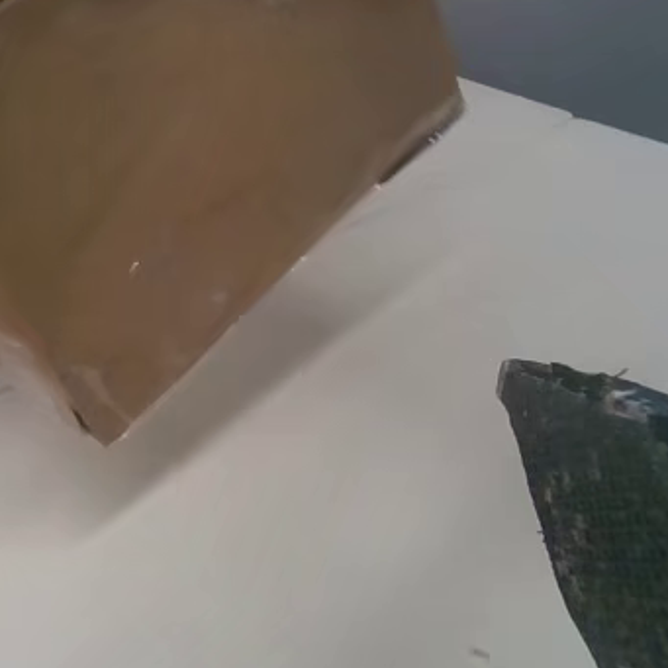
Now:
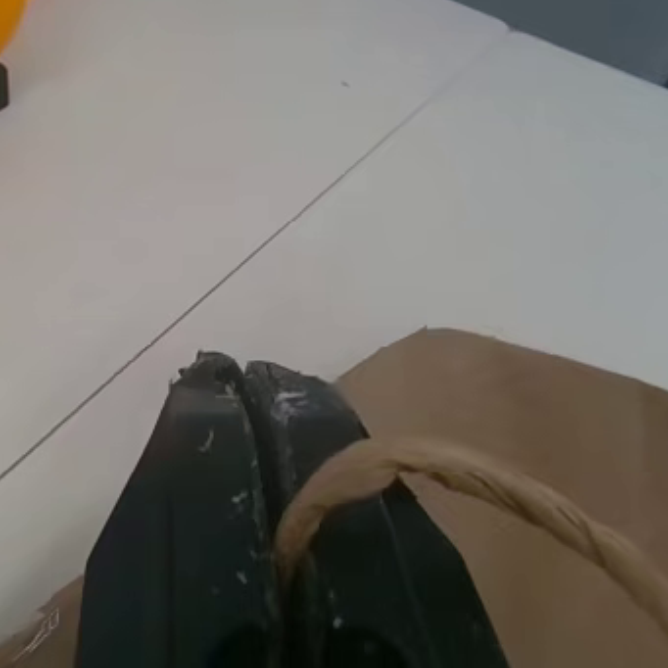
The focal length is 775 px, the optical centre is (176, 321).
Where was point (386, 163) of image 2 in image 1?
[434, 198]
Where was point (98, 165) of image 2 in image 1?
hidden
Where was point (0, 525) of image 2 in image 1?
hidden
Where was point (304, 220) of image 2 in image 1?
[355, 227]
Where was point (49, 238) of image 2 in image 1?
hidden
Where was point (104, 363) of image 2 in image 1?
hidden
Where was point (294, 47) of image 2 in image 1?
hidden
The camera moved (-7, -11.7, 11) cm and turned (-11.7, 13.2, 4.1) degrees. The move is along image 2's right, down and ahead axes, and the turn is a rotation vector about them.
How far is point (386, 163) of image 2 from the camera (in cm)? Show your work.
In image 1: (434, 198)
Lens distortion: small
Without the rotation = (434, 198) rotated by (11.7, -13.2, -4.1) degrees = (240, 25)
Disparity in x = 240 - 386 = -146 px
Pixels from centre = 240 - 176 = 64 px
Depth = (focal length * move right - pixels from centre * move ahead) / disparity = (775 * (-7) - 64 * 11) / (-146) = (-5425 - 704) / (-146) = -6129 / (-146) = 42.0 cm
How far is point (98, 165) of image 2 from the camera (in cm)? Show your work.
In image 1: hidden, so can't triangulate
Depth by eye: about 39.0 cm
